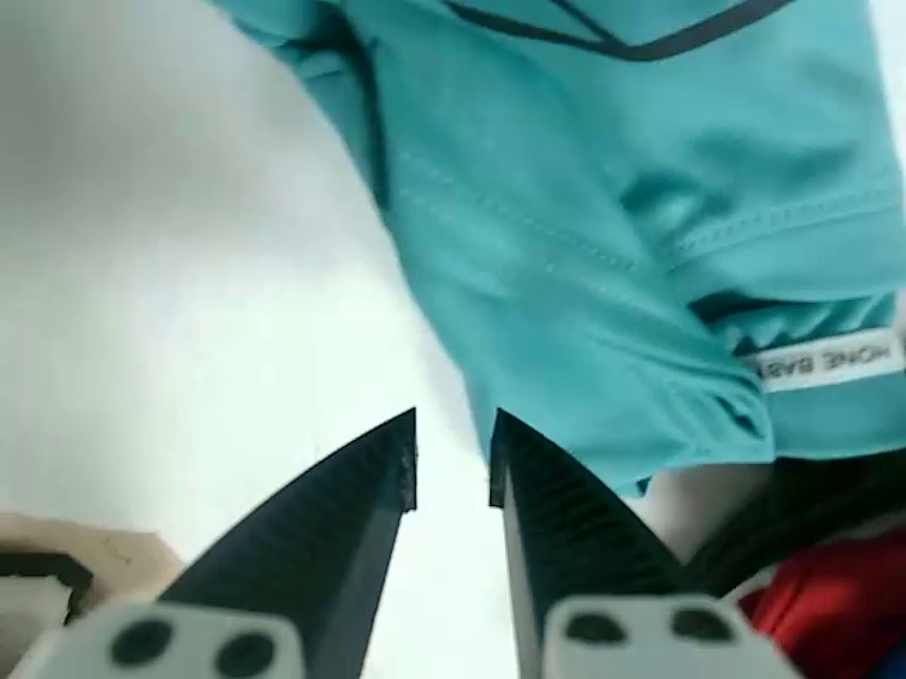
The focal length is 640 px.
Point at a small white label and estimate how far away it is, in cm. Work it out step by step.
Pixel: (828, 361)
Endpoints: (821, 339), (829, 383)
Size in pixels = √((829 - 821)² + (383 - 339)²) = 45 px
Actual size ≈ 1.1 cm
Distance from the camera = focal length × actual size / size in pixels = 640 × 1.1 / 45 = 15.6 cm
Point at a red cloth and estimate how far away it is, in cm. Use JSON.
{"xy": [835, 596], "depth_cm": 14.6}
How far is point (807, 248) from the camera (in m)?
0.14
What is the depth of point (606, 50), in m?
0.13
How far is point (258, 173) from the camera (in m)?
0.16
